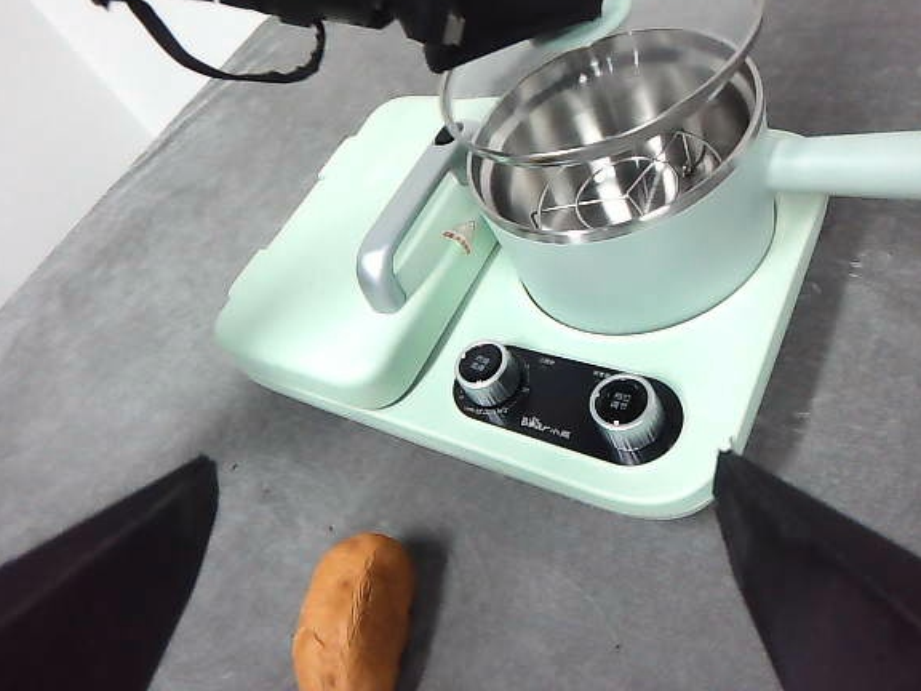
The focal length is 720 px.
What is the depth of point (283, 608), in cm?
44.5
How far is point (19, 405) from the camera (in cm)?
69.9
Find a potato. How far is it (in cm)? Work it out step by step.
Pixel: (354, 615)
Edges: (303, 607), (408, 620)
Size in the image = sqrt((408 - 303)^2 + (620 - 607)^2) = 106 px
Physical size ≈ 5.7 cm
Depth = focal length * physical size / size in the image = 720 * 5.7 / 106 = 38.7 cm
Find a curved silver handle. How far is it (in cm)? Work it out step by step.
Pixel: (376, 258)
Edges: (371, 305), (438, 132)
Size in the image = sqrt((438 - 371)^2 + (305 - 132)^2) = 186 px
Physical size ≈ 12.0 cm
Depth = focal length * physical size / size in the image = 720 * 12.0 / 186 = 46.5 cm
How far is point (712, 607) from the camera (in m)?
0.35
